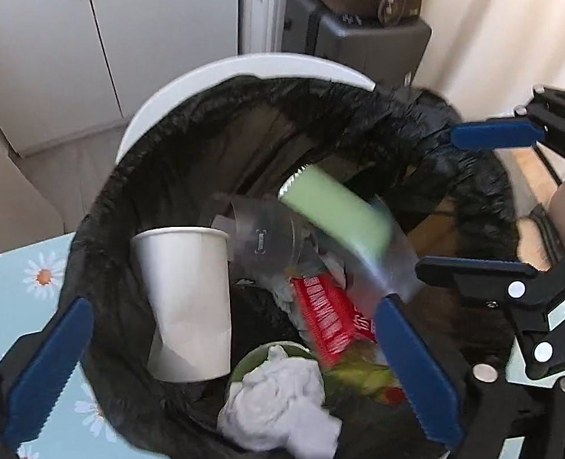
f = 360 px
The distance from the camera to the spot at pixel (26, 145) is 114.1 centimetres.
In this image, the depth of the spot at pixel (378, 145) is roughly 24.0 centimetres.
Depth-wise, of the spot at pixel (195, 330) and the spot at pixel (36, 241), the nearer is the spot at pixel (195, 330).
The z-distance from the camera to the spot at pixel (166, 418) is 12.7 centimetres.
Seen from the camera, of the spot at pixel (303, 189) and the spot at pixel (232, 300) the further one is the spot at pixel (232, 300).
